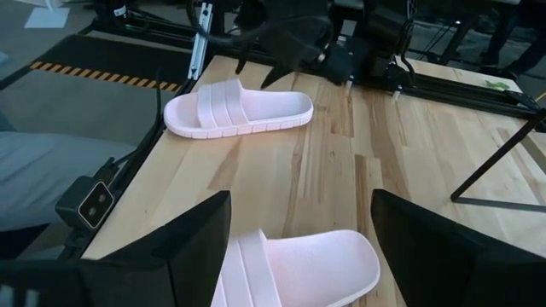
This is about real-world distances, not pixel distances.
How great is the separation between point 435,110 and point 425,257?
617 millimetres

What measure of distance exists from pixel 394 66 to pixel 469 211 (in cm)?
35.2

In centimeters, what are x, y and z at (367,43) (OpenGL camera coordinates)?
(18.9, 23.9, -58.9)

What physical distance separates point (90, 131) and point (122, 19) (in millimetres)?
1099

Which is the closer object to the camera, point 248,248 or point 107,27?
point 248,248

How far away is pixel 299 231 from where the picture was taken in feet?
1.180

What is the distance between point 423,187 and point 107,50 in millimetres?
2348

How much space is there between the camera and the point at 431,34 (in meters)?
2.846

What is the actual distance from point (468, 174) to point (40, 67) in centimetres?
239.9

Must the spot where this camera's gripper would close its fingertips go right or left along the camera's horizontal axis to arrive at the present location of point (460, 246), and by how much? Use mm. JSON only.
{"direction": "right", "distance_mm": 31}

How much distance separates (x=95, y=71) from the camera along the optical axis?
185.1cm

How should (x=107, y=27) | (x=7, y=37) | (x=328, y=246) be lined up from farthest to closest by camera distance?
1. (x=7, y=37)
2. (x=107, y=27)
3. (x=328, y=246)

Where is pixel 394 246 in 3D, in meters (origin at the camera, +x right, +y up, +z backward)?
(0.037, -0.030, -0.089)

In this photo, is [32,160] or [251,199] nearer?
[251,199]

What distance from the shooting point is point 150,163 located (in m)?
0.398

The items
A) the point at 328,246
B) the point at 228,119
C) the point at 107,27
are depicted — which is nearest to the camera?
the point at 328,246

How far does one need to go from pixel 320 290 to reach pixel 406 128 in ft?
1.237

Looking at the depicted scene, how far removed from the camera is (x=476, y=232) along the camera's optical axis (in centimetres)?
6.9

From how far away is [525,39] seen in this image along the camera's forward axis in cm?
264.6

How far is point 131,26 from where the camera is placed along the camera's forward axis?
63.0cm

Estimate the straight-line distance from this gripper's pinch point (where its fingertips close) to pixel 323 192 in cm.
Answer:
30.6

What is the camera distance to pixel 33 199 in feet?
1.493

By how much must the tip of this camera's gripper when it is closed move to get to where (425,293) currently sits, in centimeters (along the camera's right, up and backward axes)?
(2.9, -1.9, 3.5)

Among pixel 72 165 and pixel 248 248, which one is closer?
pixel 248 248

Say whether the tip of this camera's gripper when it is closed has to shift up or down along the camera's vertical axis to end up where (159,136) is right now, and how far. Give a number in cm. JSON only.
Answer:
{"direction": "up", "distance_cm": 4.7}

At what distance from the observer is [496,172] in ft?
1.605

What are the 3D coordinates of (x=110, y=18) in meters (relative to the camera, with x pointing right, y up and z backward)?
(-0.377, 0.304, -0.610)
